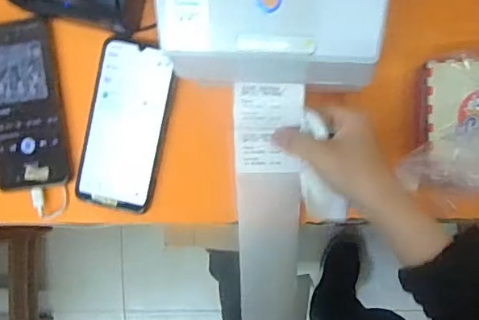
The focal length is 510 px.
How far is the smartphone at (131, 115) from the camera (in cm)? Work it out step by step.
Edge pixels: (142, 43), (109, 207)
Real size across the line of sight ≈ 17.1 cm
Size in pixels = √((142 − 109)² + (207 − 43)²) = 167 px
Distance = focal length × real size ÷ size in pixels = 510 × 17.1 ÷ 167 = 52.2 cm
